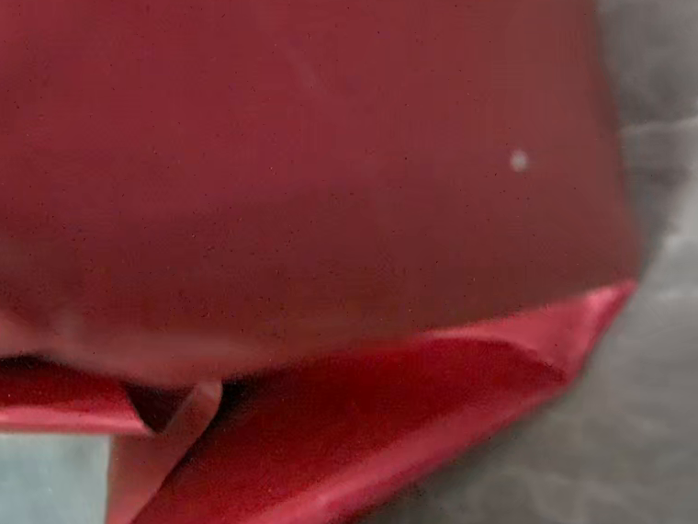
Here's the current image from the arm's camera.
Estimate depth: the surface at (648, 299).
About 7.5 centimeters from the camera.
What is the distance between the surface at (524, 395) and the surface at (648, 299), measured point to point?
Looks like 1.8 centimeters.
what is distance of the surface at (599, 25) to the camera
Roughly 7.8 centimeters.
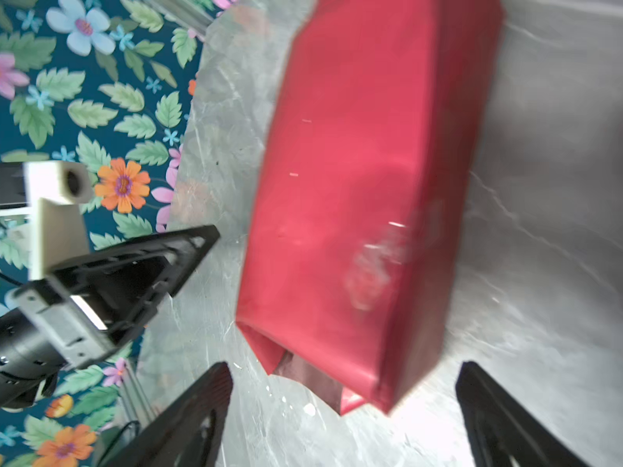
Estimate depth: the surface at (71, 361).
About 19.6 centimeters from the camera.
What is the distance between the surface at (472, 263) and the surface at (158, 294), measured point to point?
Looks like 22.0 centimeters.
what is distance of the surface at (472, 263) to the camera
Roughly 15.6 centimeters.
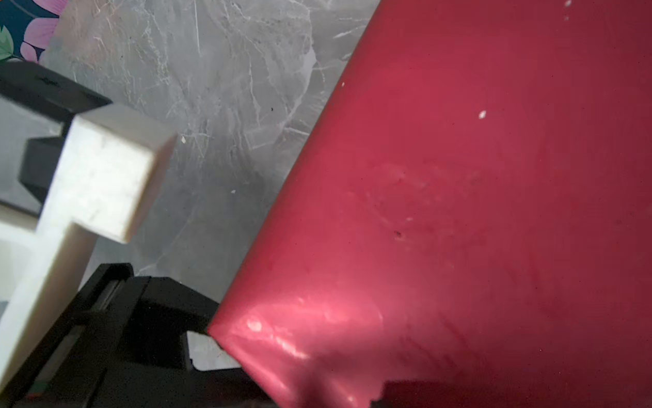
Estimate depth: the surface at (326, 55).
About 22.5 centimeters from the camera.
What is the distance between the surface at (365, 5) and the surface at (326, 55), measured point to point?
Looks like 3.6 centimeters.
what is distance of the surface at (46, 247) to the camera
Roughly 8.8 centimeters.
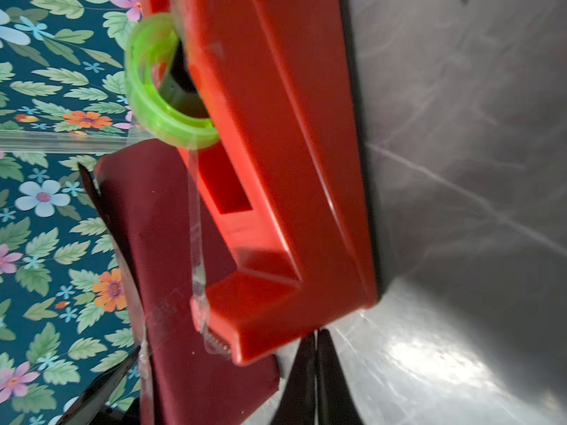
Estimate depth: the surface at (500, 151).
About 6.4 centimeters from the camera.
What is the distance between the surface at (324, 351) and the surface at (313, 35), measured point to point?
Looks like 10.1 centimeters.
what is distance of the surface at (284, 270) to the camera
Roughly 9.1 centimeters.
